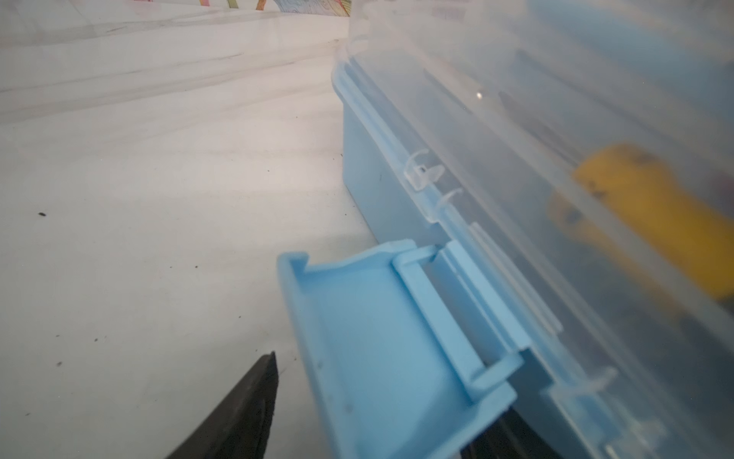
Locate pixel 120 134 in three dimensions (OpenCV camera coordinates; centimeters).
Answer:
(-18.0, -6.1, 19.0)

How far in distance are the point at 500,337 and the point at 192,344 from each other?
0.426ft

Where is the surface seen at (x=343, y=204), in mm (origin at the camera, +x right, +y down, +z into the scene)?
(-14, -12, 176)

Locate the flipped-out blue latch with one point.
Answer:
[369, 318]

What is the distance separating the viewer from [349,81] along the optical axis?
127mm

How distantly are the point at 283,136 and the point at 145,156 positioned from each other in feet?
0.312

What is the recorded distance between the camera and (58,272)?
13.1 centimetres

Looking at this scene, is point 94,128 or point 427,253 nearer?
point 427,253

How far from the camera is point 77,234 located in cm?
14.3

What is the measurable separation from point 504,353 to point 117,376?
15.2cm

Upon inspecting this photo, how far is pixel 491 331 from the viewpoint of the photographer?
2.77 inches

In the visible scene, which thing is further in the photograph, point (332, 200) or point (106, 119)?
point (106, 119)

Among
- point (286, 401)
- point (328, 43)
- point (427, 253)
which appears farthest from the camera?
point (328, 43)

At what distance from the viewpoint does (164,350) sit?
0.118 m

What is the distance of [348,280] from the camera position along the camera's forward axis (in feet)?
0.245

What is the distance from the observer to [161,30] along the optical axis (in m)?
0.287

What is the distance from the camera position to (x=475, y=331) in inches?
2.95

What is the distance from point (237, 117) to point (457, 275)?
0.216m
